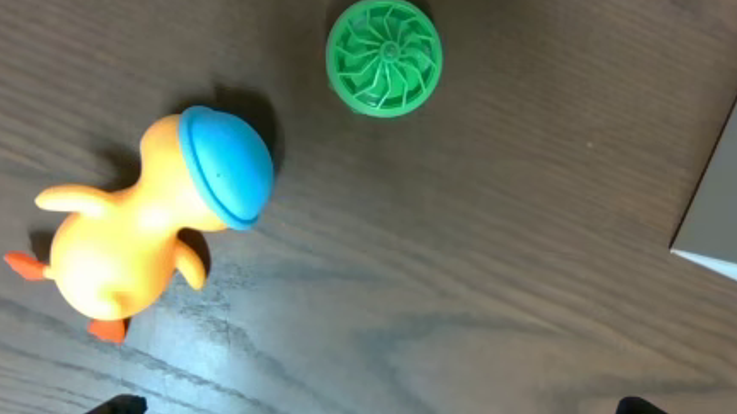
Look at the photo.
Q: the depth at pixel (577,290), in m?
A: roughly 0.294m
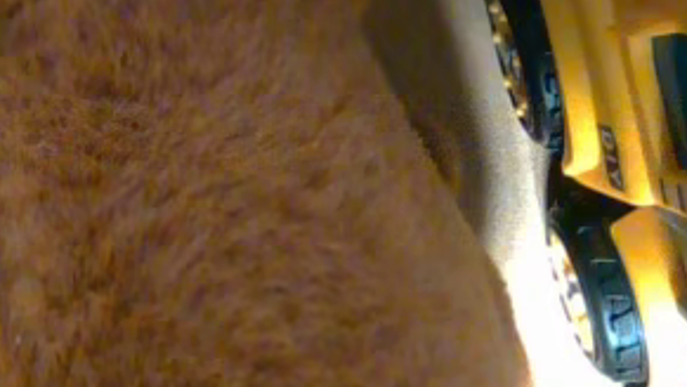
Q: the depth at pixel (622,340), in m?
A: roughly 0.127m
